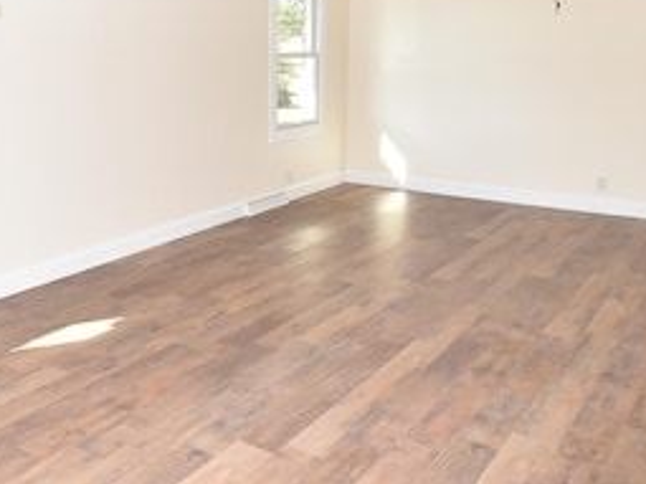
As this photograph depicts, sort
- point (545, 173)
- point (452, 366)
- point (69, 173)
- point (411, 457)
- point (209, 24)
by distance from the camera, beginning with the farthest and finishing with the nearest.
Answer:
point (545, 173), point (209, 24), point (69, 173), point (452, 366), point (411, 457)

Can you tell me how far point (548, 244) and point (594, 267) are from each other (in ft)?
1.78

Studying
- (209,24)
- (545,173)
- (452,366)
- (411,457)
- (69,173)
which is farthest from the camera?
(545,173)

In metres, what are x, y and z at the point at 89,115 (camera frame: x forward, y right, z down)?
(4.39, -1.60, -0.87)

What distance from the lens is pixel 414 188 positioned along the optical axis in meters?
7.40

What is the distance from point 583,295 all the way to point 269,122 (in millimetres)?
3014

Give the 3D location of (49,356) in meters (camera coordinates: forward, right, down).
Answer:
(3.31, -1.39, 0.57)

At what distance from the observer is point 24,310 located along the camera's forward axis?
383 cm

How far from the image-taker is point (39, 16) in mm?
3892

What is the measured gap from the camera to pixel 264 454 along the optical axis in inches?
105

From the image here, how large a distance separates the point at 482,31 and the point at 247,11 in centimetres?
231

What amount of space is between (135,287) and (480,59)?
13.6ft

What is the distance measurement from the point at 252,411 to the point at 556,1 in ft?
16.3

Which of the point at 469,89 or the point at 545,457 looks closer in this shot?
the point at 545,457

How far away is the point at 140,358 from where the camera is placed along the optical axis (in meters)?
3.36

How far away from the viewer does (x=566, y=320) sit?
4119 millimetres

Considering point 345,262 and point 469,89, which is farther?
point 469,89

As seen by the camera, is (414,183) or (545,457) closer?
(545,457)

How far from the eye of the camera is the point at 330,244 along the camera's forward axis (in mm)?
5379

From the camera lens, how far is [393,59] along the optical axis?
7.16m

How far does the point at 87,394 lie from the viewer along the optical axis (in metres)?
2.99

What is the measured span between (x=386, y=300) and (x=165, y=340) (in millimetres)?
1388

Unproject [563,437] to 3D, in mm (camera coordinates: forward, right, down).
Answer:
(2958, 878, 731)
